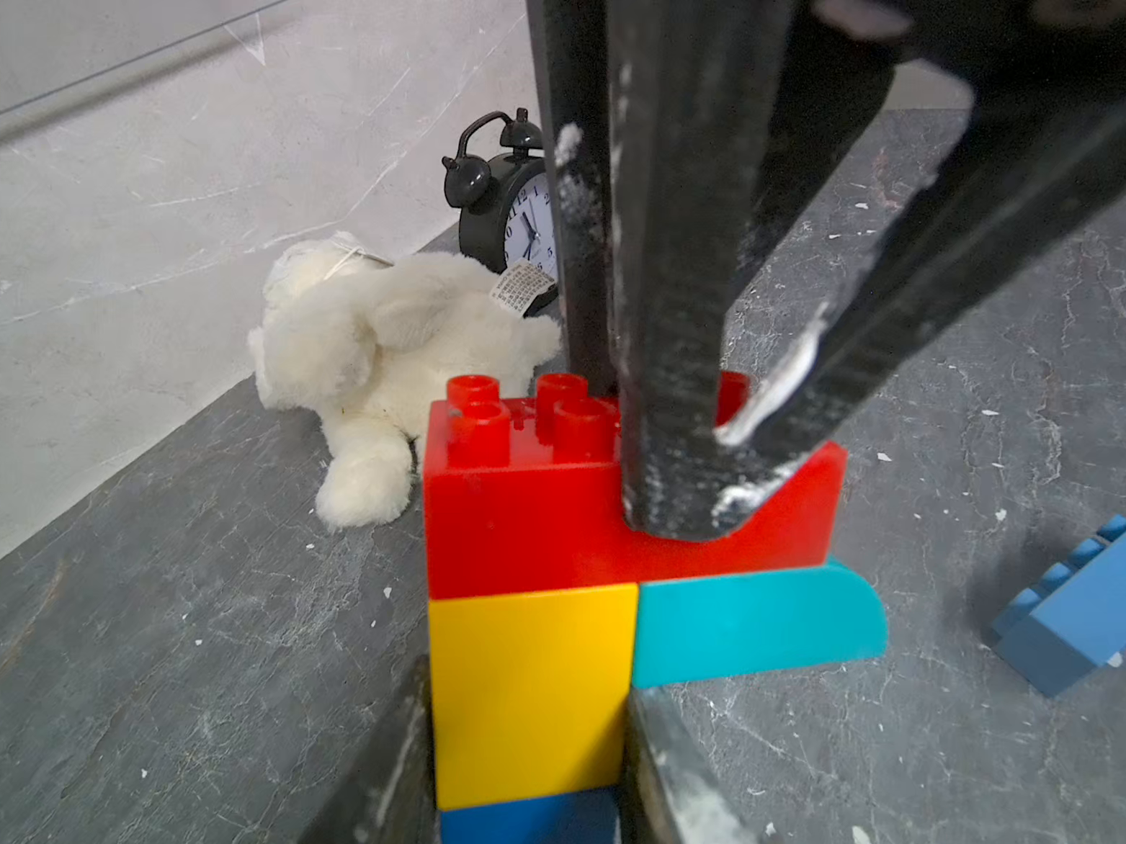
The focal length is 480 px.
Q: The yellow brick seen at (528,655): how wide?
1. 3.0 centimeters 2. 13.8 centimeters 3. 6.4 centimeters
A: 1
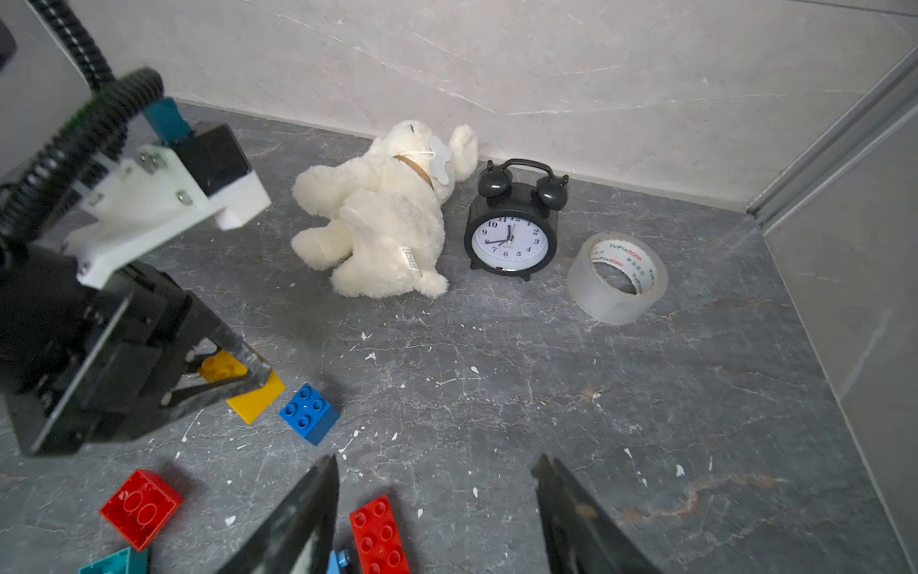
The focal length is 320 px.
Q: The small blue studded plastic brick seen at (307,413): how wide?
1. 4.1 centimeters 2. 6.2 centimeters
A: 1
